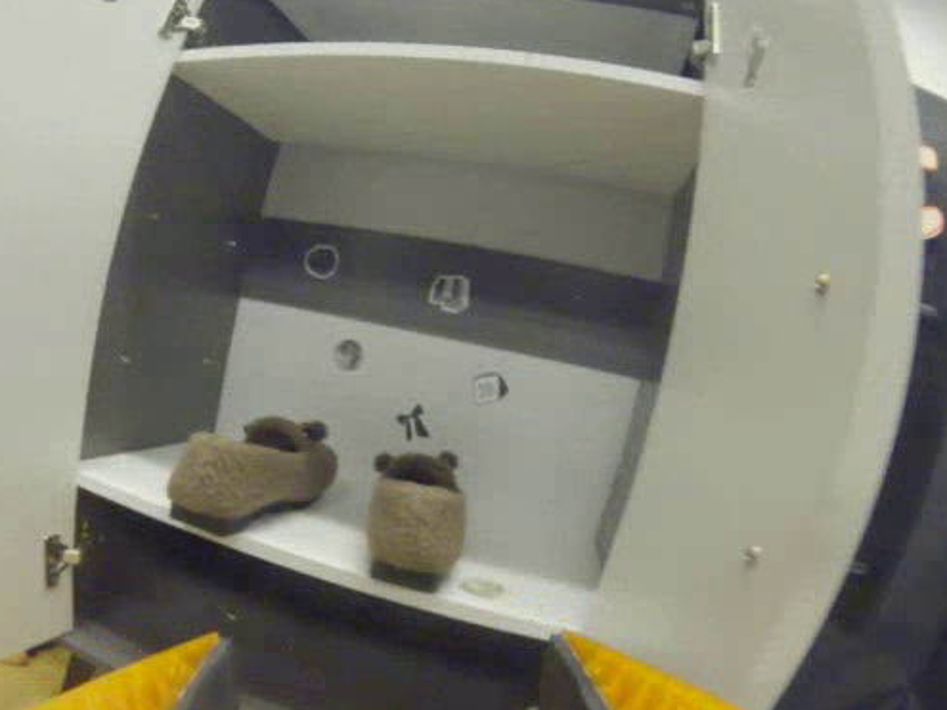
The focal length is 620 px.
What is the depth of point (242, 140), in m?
0.62
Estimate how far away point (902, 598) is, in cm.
67.7
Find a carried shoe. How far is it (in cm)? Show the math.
Pixel: (416, 500)
Edges: (368, 521), (465, 521)
Apparent span = 465 - 368 = 97 px
Physical span ≈ 6.8 cm
Depth = focal length · physical span / apparent span = 620 · 6.8 / 97 = 43.5 cm
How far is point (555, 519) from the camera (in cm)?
65.0
